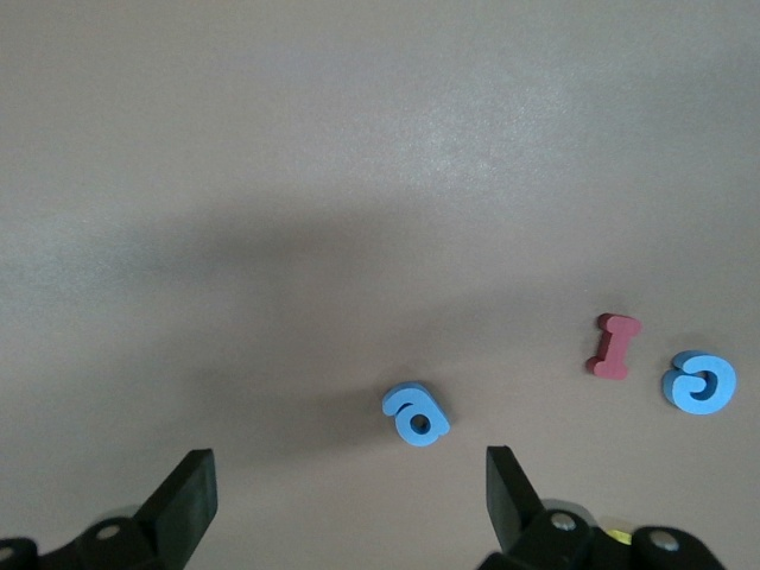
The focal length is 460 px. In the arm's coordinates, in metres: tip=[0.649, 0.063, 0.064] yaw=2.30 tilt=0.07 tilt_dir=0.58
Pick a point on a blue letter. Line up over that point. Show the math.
Blue letter: at (701, 397)
Where the gripper would land: (361, 380)
Error right in the image ≈ 0.173 m
Error up in the image ≈ -0.011 m
Image right, in the arm's axes = (cos(yaw), sin(yaw)) = (cos(2.30), sin(2.30)) = (-0.666, 0.746)
Image up, in the arm's axes = (-sin(yaw), cos(yaw)) = (-0.746, -0.666)
Move = error right × image right + error up × image up = 0.173 × (-0.666, 0.746) + (-0.011) × (-0.746, -0.666) = (-0.107, 0.136) m
Goal = tip + move = (0.649, 0.063) + (-0.107, 0.136) = (0.542, 0.199) m
Length of the move = √((-0.107)² + 0.136²) = 0.173 m
Lined up to begin with (within 0.02 m)? 0.173 ≥ 0.02, so no
